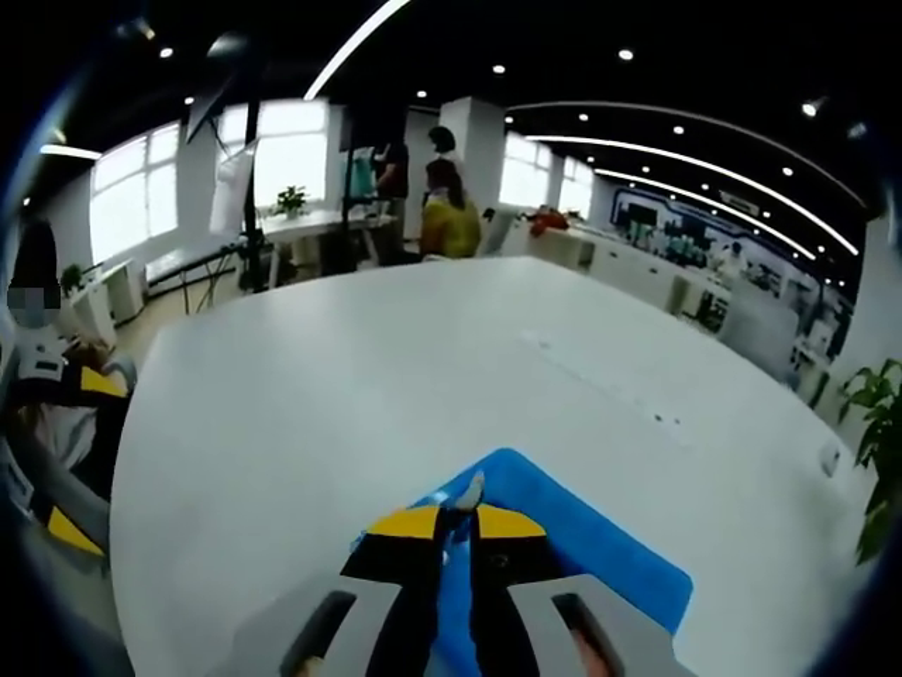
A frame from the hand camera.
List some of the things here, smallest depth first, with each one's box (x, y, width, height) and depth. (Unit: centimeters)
- blue tray: [414, 449, 278, 227], 15.2 cm
- white cabinet: [626, 252, 50, 58], 189.6 cm
- white cabinet: [589, 243, 41, 50], 215.3 cm
- green potted plant: [276, 186, 30, 33], 230.0 cm
- red cloth: [530, 212, 39, 25], 260.8 cm
- white cabinet: [502, 219, 28, 38], 278.0 cm
- white cabinet: [529, 228, 56, 41], 280.7 cm

